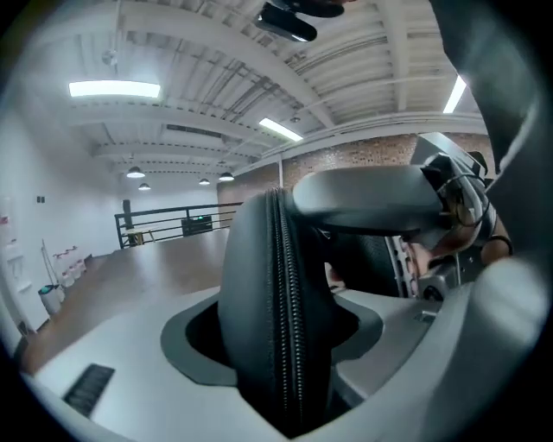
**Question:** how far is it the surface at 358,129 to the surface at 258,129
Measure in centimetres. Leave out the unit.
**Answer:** 268.2

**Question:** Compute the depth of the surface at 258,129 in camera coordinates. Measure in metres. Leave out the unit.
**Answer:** 3.312

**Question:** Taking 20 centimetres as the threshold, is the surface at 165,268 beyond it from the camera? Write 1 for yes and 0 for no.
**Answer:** 1

